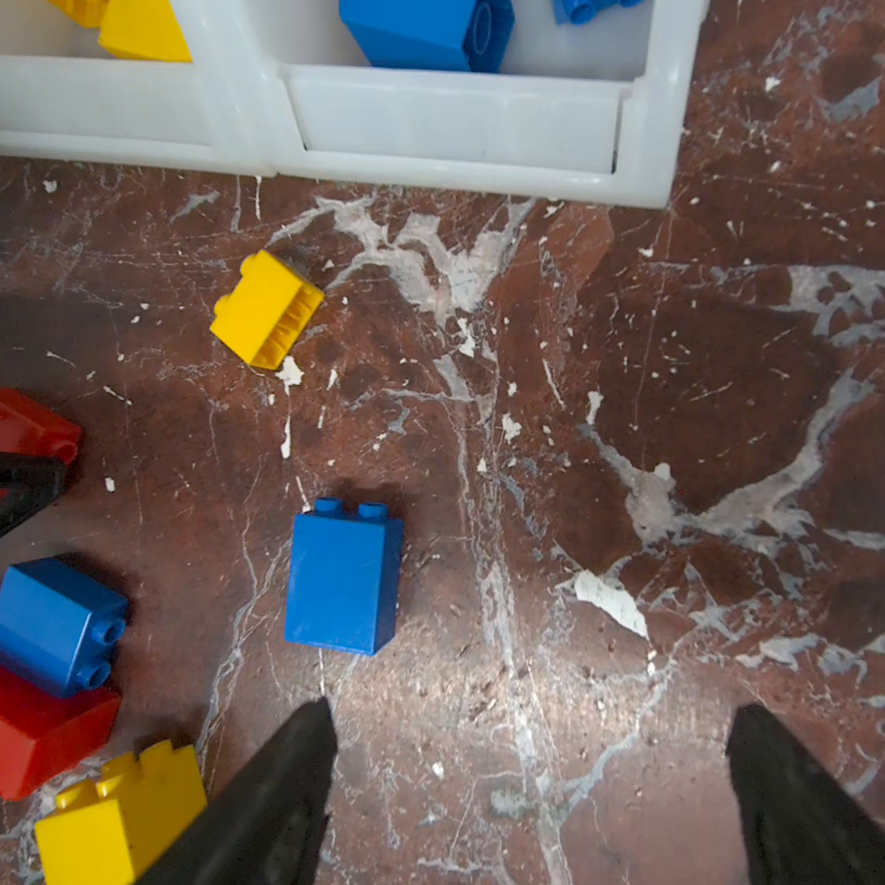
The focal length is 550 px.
(1) In the camera image, which side of the yellow brick at column 266, row 309, right or left, is the one nearer the gripper?
Solution: Right.
(2) If the photo were rotated 90 degrees clockwise, which would be further right: the yellow brick at column 266, row 309 or the blue brick at column 344, row 578?
Solution: The yellow brick.
